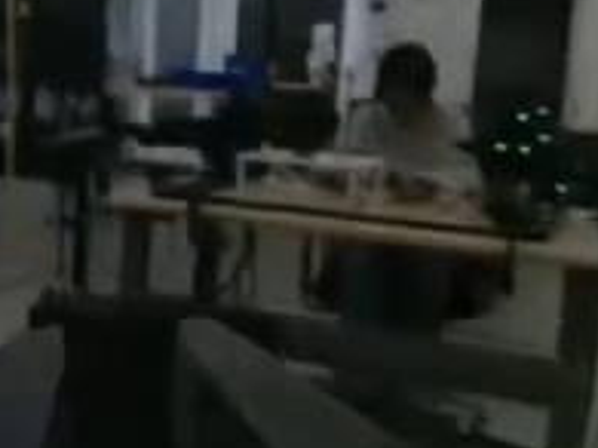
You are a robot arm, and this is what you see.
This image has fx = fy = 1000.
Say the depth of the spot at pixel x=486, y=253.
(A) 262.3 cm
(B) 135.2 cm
(A) 262.3 cm
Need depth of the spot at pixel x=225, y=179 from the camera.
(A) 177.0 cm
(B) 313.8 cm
(B) 313.8 cm
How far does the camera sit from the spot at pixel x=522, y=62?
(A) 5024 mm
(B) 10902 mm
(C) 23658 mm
(A) 5024 mm
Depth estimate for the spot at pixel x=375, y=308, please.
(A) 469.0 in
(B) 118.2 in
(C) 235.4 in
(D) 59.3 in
(B) 118.2 in
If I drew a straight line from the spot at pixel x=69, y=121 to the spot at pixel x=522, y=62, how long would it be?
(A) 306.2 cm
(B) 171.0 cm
(A) 306.2 cm
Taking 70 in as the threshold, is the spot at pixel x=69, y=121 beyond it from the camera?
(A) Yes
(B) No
(A) Yes
